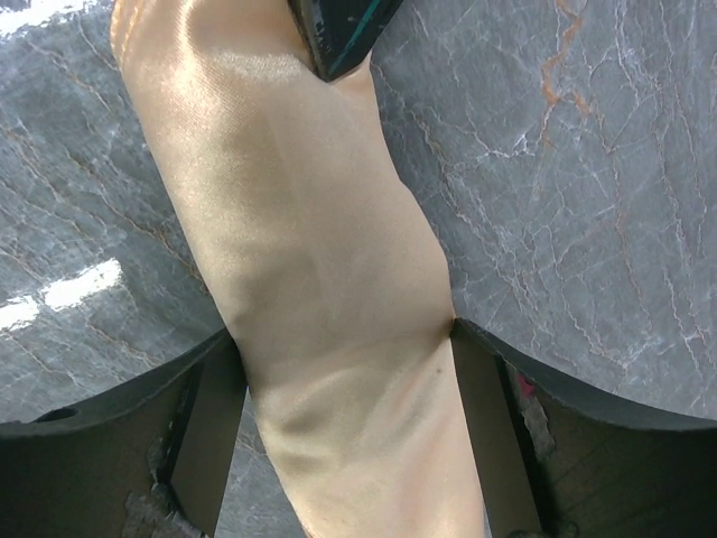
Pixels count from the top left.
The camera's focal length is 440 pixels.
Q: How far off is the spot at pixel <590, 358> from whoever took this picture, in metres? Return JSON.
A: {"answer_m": 0.220}
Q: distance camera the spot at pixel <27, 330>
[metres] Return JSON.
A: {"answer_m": 0.130}
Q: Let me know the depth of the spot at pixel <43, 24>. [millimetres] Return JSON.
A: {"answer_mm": 108}
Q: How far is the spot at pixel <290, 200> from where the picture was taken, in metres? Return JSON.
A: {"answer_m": 0.113}
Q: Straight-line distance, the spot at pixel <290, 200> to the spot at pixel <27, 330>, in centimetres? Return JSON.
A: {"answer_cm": 9.1}
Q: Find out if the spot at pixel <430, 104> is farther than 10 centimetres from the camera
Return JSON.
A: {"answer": true}
